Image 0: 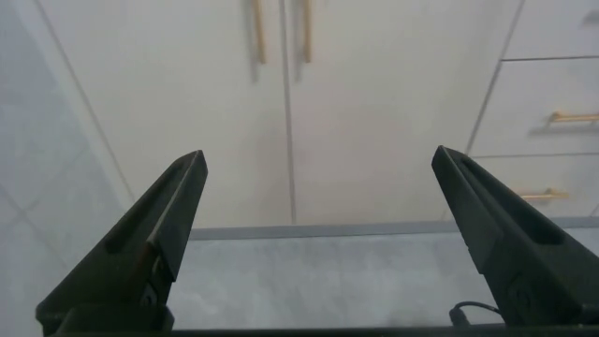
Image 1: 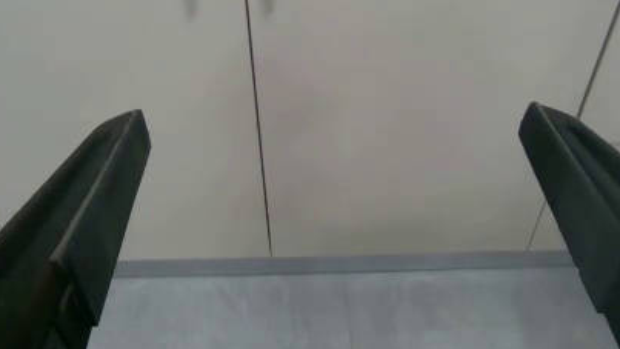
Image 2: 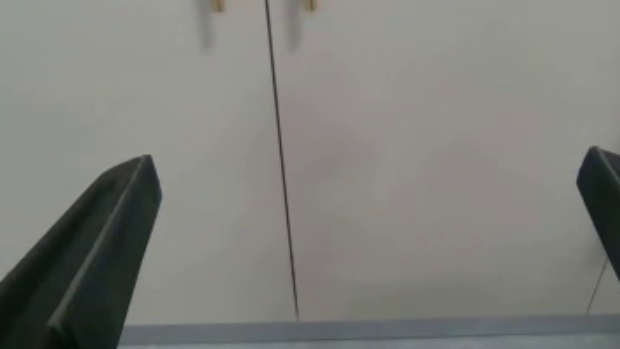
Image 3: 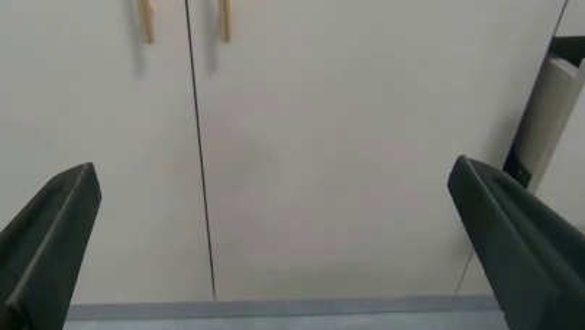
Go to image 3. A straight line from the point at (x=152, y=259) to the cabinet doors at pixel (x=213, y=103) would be 288 mm long.
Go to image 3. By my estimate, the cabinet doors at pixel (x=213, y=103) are 575 mm from the camera.
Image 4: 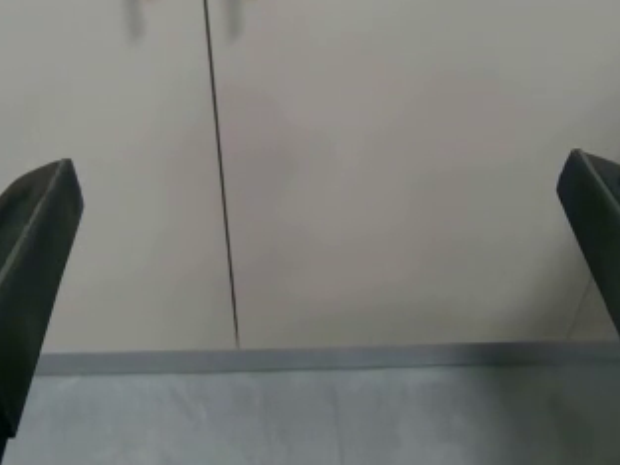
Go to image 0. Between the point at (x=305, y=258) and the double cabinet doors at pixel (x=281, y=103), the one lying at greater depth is the point at (x=305, y=258).
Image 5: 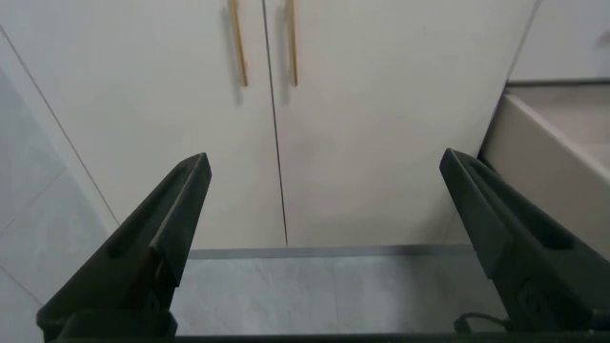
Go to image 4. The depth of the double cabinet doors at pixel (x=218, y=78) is 566 mm.
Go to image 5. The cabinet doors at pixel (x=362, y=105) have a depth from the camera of 565 mm.
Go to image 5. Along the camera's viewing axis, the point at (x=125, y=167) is 638 mm out.
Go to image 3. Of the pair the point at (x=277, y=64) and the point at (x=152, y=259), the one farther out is the point at (x=152, y=259).
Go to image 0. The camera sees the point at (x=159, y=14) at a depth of 515 mm.
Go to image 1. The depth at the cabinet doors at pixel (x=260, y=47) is 567 mm.
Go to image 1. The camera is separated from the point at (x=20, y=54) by 562 mm.
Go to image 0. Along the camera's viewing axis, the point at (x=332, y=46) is 555 mm out.
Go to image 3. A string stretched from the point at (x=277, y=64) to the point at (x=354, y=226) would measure 283 mm.
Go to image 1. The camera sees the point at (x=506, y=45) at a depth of 576 mm.
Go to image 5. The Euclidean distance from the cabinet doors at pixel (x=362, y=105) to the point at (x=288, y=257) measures 517 mm.
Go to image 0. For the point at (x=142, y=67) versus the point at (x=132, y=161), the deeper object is the point at (x=132, y=161).
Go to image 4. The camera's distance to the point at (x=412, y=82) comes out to 581 mm.
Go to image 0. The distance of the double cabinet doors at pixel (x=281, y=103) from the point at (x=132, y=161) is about 372 mm.
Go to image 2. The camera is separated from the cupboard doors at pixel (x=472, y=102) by 589 mm.
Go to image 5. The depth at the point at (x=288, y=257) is 898 mm.
